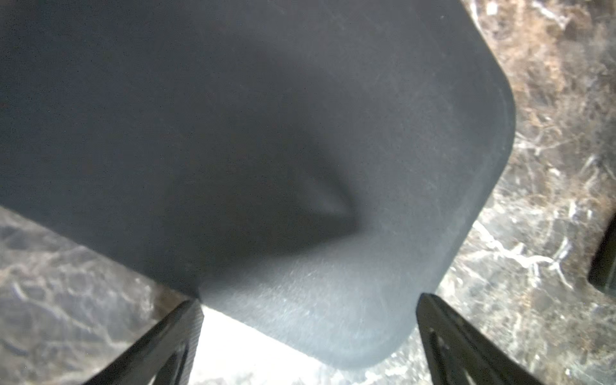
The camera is 0.106 m above the work surface.
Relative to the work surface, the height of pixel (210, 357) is 0.000 m.
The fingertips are 0.021 m off the work surface.
